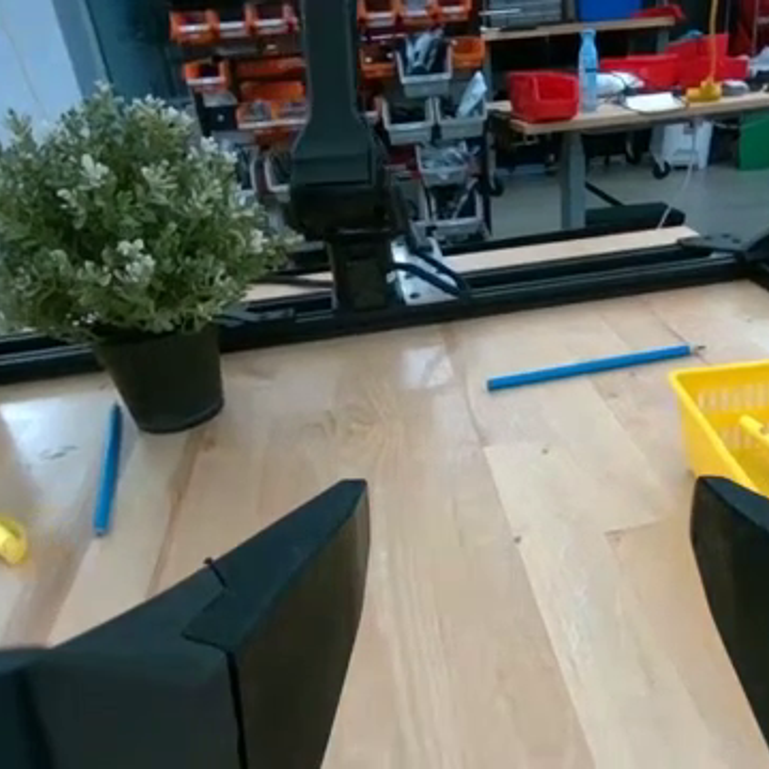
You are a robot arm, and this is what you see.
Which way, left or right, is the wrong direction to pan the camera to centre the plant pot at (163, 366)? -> Right.
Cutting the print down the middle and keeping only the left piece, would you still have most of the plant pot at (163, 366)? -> Yes.
